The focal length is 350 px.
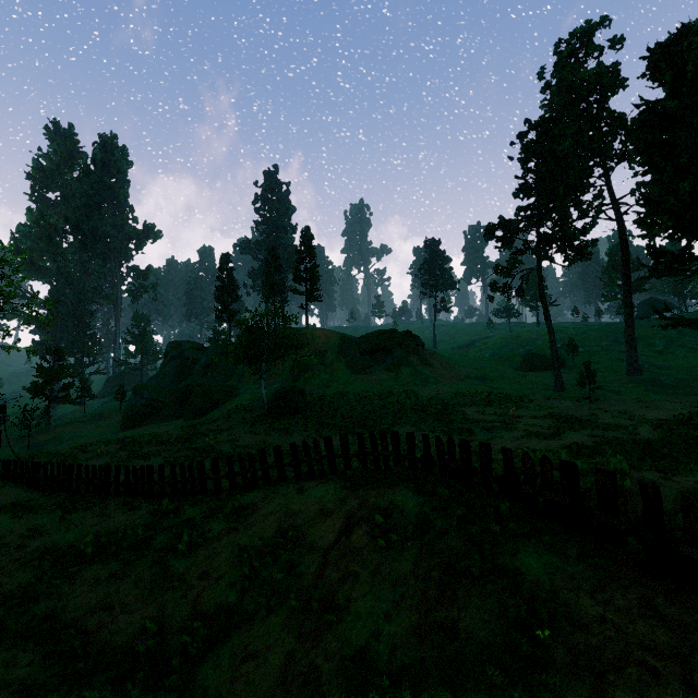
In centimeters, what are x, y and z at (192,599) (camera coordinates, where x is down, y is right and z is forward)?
(591, -370, 824)

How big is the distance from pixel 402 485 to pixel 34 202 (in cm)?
10509

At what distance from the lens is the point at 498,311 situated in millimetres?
78938

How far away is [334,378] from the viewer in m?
43.2

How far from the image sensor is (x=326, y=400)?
36.2 metres

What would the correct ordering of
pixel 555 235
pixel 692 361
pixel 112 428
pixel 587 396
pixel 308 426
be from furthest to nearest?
pixel 692 361 > pixel 112 428 > pixel 555 235 > pixel 587 396 > pixel 308 426

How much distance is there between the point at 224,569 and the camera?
8.59 metres

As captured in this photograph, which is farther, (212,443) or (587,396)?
(587,396)

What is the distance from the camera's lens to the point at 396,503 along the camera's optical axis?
25.2ft

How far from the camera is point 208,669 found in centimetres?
666

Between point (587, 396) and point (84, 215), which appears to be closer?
point (587, 396)

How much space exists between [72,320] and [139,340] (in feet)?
50.1

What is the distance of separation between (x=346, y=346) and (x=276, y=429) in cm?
2209

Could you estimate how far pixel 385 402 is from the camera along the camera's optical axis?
33438 mm

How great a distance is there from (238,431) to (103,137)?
289 feet

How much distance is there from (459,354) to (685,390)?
119ft

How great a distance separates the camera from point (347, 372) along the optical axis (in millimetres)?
44250

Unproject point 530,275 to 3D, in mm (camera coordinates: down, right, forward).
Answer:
(-16664, 41105, 79000)

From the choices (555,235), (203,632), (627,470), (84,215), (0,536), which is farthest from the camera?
(84,215)

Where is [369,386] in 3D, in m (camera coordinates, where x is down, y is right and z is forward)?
(4.34, 2.33, 40.25)

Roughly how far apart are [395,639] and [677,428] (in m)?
23.2

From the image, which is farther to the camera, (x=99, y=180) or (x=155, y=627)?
(x=99, y=180)

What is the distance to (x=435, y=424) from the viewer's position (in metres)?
26.3
